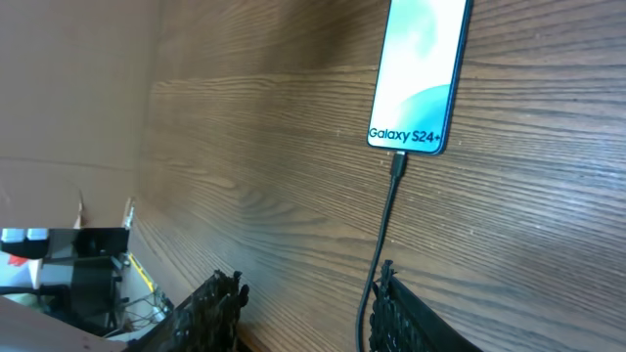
Would a move to the left bring the gripper in line with the phone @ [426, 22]? -> no
Looking through the gripper camera, what's the vertical distance between the gripper's aim line and the phone, in cm? -> 7.7 centimetres up
Distance from the jaw tips to the phone along the approach axis, in cm? -> approximately 23.4 centimetres
